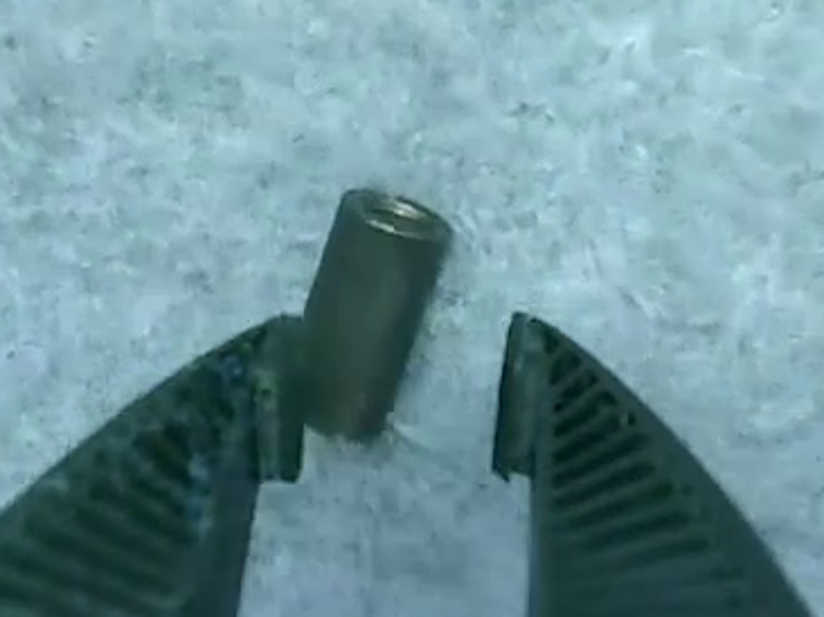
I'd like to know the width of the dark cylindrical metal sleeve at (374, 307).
17 mm
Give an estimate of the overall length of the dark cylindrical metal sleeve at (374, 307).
37 mm
